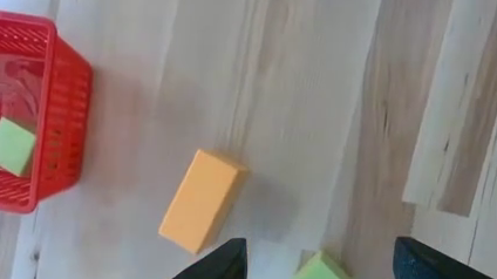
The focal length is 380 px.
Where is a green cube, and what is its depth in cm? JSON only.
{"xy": [9, 147], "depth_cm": 24.7}
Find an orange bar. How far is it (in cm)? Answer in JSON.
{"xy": [201, 199], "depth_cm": 23.7}
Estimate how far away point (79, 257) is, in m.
0.281
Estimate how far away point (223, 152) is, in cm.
26.3
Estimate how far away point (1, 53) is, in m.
0.275
